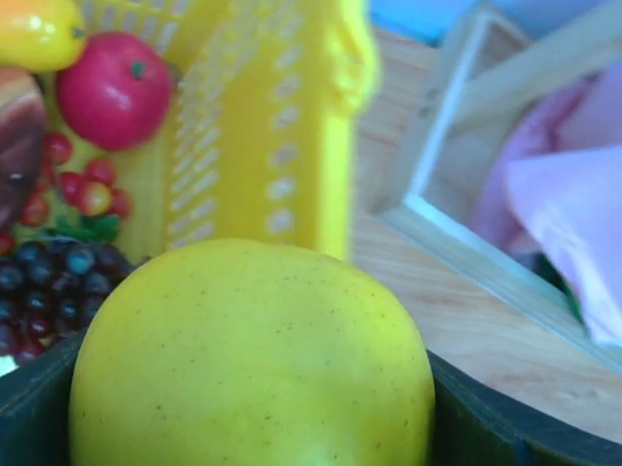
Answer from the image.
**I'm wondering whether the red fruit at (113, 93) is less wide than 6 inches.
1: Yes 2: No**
1

